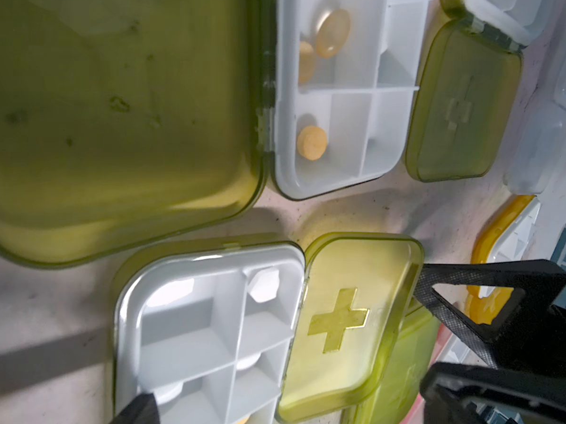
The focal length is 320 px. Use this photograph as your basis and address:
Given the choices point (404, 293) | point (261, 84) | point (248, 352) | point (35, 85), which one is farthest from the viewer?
point (404, 293)

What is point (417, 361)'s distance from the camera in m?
0.219

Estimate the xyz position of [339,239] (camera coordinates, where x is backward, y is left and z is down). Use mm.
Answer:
(-143, -26, 12)

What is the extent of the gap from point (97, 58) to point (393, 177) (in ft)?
0.444

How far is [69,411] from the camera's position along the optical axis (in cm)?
9.9

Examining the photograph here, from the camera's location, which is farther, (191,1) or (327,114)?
(327,114)

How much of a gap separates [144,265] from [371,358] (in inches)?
5.93

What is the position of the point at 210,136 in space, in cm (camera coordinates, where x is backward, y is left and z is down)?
(-9.4, 2.1, -2.0)

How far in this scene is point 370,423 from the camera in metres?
0.208

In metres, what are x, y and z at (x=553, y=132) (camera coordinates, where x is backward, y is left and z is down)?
(-0.295, -0.258, -0.070)

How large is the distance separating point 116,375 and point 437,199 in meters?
0.191

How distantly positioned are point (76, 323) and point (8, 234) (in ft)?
0.100

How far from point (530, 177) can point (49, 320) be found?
1.213 feet

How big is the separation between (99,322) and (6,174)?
0.151ft

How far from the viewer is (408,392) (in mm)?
226

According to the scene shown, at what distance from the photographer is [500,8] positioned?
5.72 inches

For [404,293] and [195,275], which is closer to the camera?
[195,275]

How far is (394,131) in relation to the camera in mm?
128

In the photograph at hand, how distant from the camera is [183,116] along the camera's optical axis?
3.44 inches

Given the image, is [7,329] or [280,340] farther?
[280,340]

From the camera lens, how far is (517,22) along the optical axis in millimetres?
159

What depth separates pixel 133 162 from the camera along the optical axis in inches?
3.32

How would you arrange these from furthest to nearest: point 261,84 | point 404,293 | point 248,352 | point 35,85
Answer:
1. point 404,293
2. point 248,352
3. point 261,84
4. point 35,85
